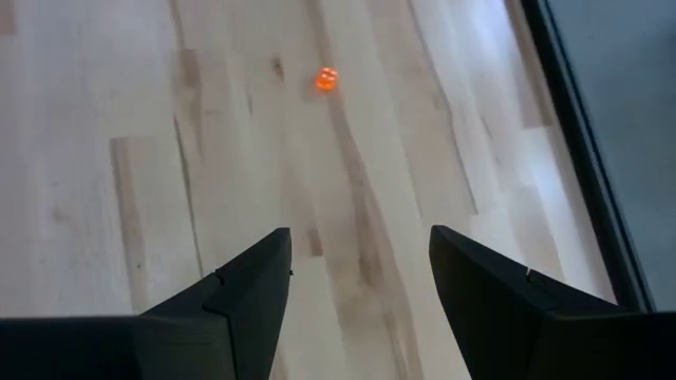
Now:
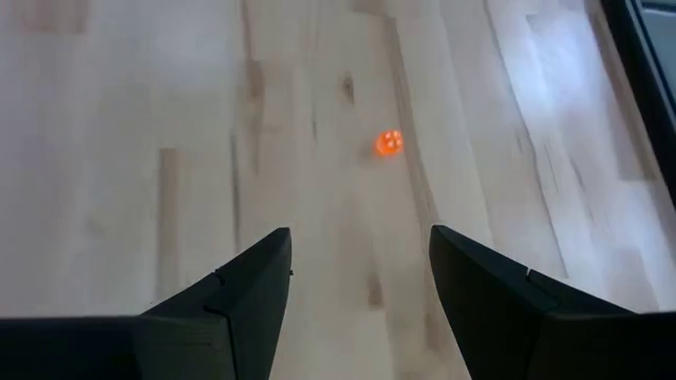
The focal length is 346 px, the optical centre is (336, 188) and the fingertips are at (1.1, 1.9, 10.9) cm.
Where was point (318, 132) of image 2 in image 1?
[254, 108]
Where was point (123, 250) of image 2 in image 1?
[89, 240]
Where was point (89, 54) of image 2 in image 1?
[25, 54]
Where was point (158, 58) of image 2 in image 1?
[94, 54]
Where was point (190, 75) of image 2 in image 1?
[127, 68]
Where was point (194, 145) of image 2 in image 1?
[141, 132]
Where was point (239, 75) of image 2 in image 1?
[173, 65]
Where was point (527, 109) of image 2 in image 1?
[443, 73]
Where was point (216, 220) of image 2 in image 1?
[171, 199]
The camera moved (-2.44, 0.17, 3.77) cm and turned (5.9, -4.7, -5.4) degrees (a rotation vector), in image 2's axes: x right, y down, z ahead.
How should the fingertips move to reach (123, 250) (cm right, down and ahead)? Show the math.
Same point in image 1: (89, 240)
Lens distortion: small
With the camera's turn undone = (89, 240) rotated by (-5.9, 4.7, 5.4) degrees = (121, 252)
Parallax in x = 121 − 123 = -2 px, too small to triangulate
Depth ≈ 19.3 cm
Right of the camera ≈ -12.1 cm
Down from the camera ≈ 3.5 cm
From the fingertips = (right, down, depth) − fingertips = (-12.1, 3.5, 19.3) − (1.1, 1.9, 10.9) = (-13.2, 1.6, 8.4) cm
Between the fingers? no
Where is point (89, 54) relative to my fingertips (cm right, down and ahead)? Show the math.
Same point in image 1: (25, 54)
Lens distortion: small
With the camera's turn undone = (25, 54) rotated by (-5.9, 4.7, 5.4) degrees = (93, 76)
Parallax in y = 76 − 54 = 22 px
Pixels from centre = 76 − 188 = -112 px
Depth = (focal length × move down − pixels from centre × move ahead) / parallax = (346 × 0.17 − (-112) × 3.77) / 22 = (58.82 − (-422.24)) / 22 = 481.06 / 22 = 21.9 cm
Right of the camera ≈ -15.9 cm
Down from the camera ≈ -8.6 cm
From the fingertips = (right, down, depth) − fingertips = (-15.9, -8.6, 21.9) − (1.1, 1.9, 10.9) = (-17.0, -10.5, 11.0) cm
Between the fingers? no
